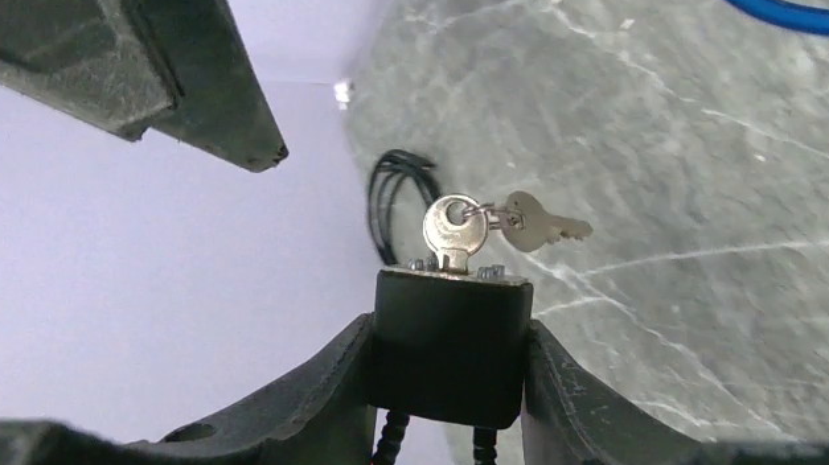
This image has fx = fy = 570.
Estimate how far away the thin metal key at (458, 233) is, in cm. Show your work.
Actual size ≈ 1.4 cm
Edges: (423, 233), (487, 233)
Size in pixels = 487 - 423 = 64 px
Distance = focal length × actual size / size in pixels = 570 × 1.4 / 64 = 12.5 cm
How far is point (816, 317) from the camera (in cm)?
29.7
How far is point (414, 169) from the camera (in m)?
0.596
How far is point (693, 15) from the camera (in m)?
0.333
